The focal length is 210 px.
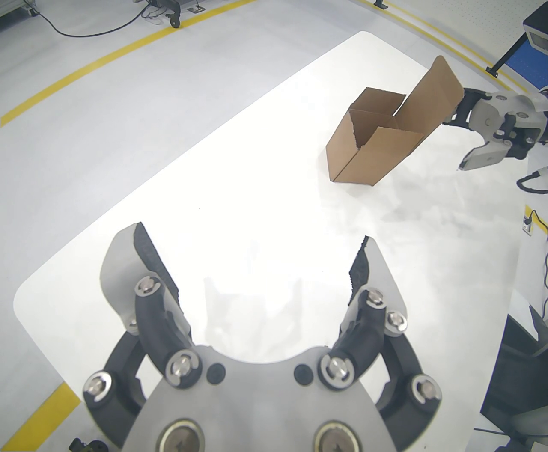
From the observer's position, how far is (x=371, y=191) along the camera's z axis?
0.357m

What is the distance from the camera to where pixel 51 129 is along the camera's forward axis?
3.353 feet

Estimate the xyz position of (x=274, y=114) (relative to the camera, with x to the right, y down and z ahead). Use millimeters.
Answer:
(23, -220, 387)

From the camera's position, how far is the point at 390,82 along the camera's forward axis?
486 mm

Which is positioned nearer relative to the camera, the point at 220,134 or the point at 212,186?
the point at 212,186

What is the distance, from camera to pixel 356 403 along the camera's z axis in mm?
50

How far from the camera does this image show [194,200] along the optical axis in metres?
0.298

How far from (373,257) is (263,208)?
0.222 meters

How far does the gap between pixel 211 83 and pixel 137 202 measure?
1.357 metres

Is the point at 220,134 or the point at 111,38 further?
the point at 111,38

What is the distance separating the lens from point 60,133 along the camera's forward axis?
1.019 m

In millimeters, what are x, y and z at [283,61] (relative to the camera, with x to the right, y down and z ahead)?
(157, -1244, 1461)

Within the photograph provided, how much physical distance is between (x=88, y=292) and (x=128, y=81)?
1532mm

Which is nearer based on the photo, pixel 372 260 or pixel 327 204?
pixel 372 260

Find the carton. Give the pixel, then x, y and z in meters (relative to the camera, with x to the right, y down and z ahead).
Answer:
[367,150], at (0.149, -0.112, 0.283)

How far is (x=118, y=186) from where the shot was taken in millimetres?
944

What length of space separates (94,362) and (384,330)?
28.6cm

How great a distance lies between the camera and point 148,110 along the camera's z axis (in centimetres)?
113.9
